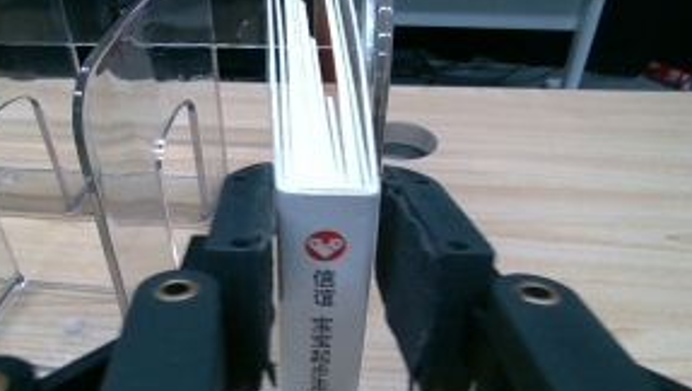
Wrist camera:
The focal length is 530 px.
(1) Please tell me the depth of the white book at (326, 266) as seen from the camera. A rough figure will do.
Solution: 0.09 meters
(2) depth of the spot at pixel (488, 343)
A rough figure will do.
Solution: 0.07 meters
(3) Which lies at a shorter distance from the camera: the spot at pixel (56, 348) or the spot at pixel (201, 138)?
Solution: The spot at pixel (56, 348)
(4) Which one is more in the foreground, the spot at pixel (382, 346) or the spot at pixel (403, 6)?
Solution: The spot at pixel (382, 346)
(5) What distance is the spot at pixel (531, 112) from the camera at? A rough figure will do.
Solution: 0.39 meters
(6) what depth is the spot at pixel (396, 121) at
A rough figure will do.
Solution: 0.37 meters
